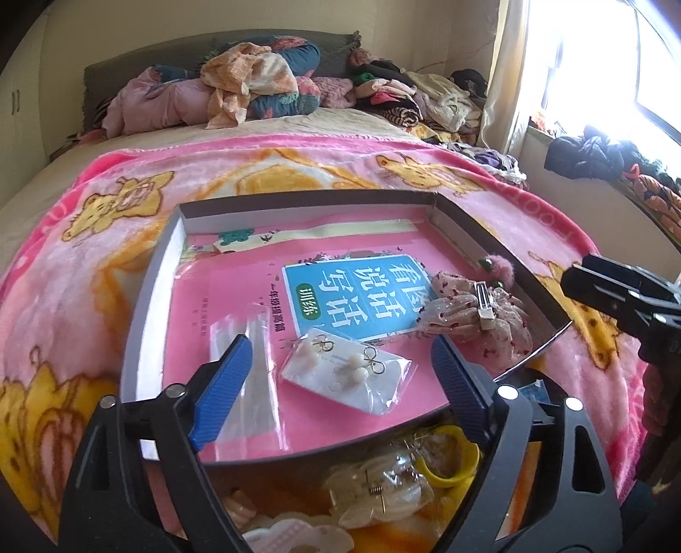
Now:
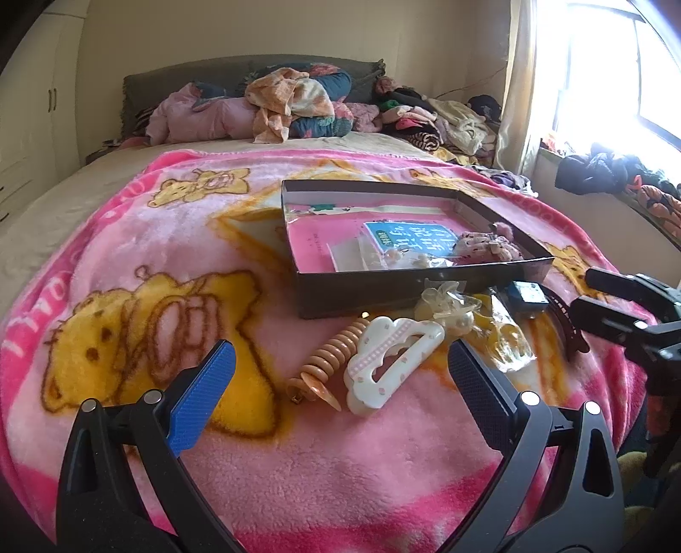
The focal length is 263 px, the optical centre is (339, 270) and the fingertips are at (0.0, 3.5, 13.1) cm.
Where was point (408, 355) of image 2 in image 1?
out of view
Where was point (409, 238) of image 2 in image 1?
[349, 296]
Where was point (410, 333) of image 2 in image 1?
[294, 545]
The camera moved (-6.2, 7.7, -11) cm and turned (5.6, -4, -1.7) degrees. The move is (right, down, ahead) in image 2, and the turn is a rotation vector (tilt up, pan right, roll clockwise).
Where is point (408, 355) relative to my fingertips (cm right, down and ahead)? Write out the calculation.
In image 1: out of view, so can't triangulate
Depth by eye: about 14.4 cm
Right of the camera: about 4.0 cm
Down from the camera: about 4.9 cm
Offset = (right, down, depth) - fingertips = (4.0, 4.9, 14.4) - (0.0, 3.5, 13.1) = (4.0, 1.4, 1.3) cm
Between the fingers? maybe
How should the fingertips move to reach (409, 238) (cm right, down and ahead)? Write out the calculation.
In image 1: (349, 296)
Lens distortion: small
Corrected for the turn = (349, 296) rotated by (-5.6, 4, 1.7) degrees = (367, 323)
Shift in y = 323 - 238 = 85 px
Pixels from centre = 323 - 270 = 53 px
Depth = (focal length * move down - pixels from centre * move ahead) / shift = (263 * 7.7 - 53 * (-11)) / 85 = (2025.1 - (-583)) / 85 = 2608.1 / 85 = 30.7 cm
Right of the camera: about 8.4 cm
Down from the camera: about -3.9 cm
Offset = (right, down, depth) - fingertips = (8.4, -3.9, 30.7) - (0.0, 3.5, 13.1) = (8.4, -7.4, 17.6) cm
Between the fingers? no
